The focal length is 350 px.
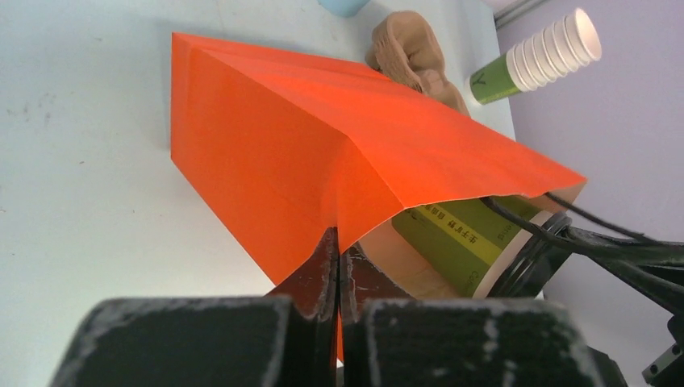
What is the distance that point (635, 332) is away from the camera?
0.653 meters

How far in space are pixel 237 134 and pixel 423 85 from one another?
35.6 centimetres

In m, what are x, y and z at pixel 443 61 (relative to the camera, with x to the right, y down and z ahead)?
(0.151, -0.202, 0.524)

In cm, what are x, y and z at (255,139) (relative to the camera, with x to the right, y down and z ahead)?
(-4.6, -2.9, 18.1)

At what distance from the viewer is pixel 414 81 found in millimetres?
474

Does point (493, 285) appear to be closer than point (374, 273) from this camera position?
No

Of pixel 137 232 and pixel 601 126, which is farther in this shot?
pixel 601 126

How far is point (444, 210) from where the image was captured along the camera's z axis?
0.239 m

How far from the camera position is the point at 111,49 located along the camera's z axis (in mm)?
319

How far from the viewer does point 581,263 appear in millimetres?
730

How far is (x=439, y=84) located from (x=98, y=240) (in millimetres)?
452

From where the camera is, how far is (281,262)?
6.95 inches

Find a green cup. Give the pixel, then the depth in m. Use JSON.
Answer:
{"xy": [460, 242], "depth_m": 0.229}

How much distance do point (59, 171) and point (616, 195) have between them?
876 millimetres

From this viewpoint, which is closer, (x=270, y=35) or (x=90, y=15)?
(x=90, y=15)

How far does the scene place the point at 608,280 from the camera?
0.691m

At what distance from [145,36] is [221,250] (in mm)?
224

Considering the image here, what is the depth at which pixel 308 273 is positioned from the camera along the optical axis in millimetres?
94
